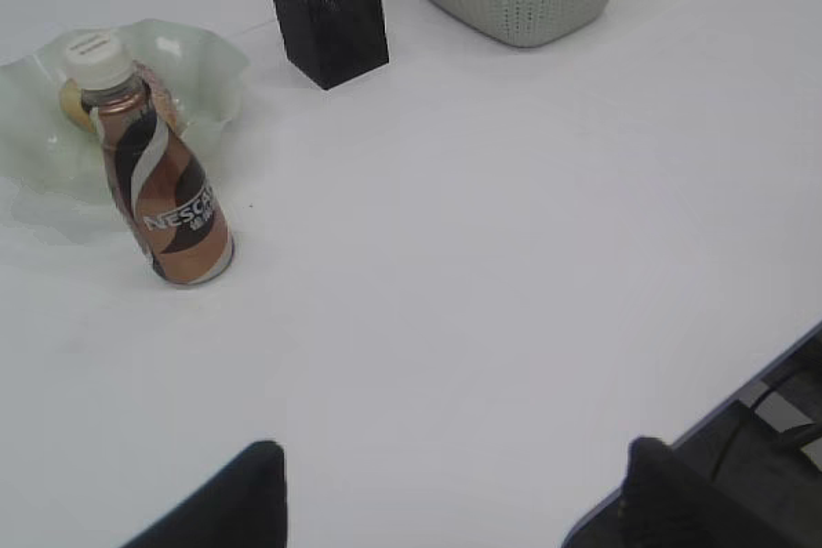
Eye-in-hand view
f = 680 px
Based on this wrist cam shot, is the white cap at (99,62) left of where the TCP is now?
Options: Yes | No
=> Yes
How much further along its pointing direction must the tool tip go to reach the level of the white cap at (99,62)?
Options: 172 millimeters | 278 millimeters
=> 278 millimeters
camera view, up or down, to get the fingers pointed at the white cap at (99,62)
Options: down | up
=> up
